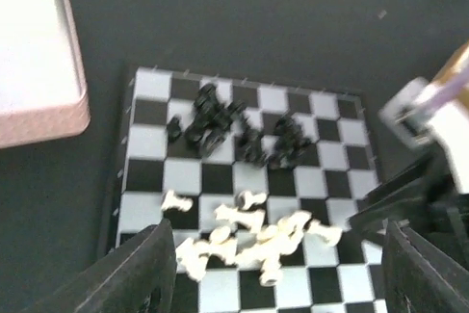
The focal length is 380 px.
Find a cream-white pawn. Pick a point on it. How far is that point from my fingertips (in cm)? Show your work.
Where the fingertips would meet: at (280, 246), depth ~ 9.6 cm
Cream-white pawn: at (330, 234), depth ~ 34.5 cm
Ahead = object depth - fingertip depth = 34.5 - 9.6 = 24.9 cm
Right of the fingertips ~ 4.8 cm
Down from the fingertips ~ 7.5 cm
Distance = sqrt(ahead**2 + right**2 + down**2) = sqrt(24.9**2 + 4.8**2 + 7.5**2) = 26.4 cm
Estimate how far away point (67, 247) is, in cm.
29.1
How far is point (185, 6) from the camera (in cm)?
46.3
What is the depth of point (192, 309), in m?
0.285
